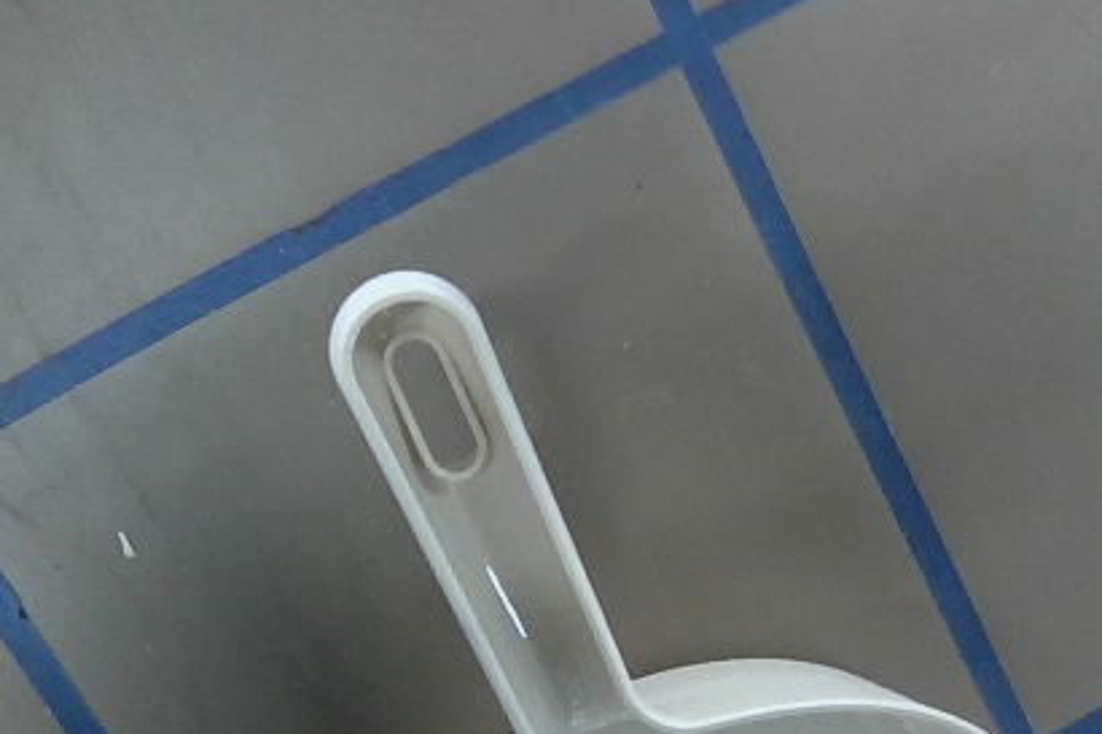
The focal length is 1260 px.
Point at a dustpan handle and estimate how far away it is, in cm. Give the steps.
Location: (412, 350)
Edge pixels: (417, 536), (545, 479)
Span in the image = sqrt((545 - 417)^2 + (536 - 479)^2) = 140 px
True span ≈ 3.9 cm
Depth = focal length * true span / span in the image = 1260 * 3.9 / 140 = 35.1 cm
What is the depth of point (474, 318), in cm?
34.3
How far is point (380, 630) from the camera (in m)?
0.359
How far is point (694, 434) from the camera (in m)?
0.357
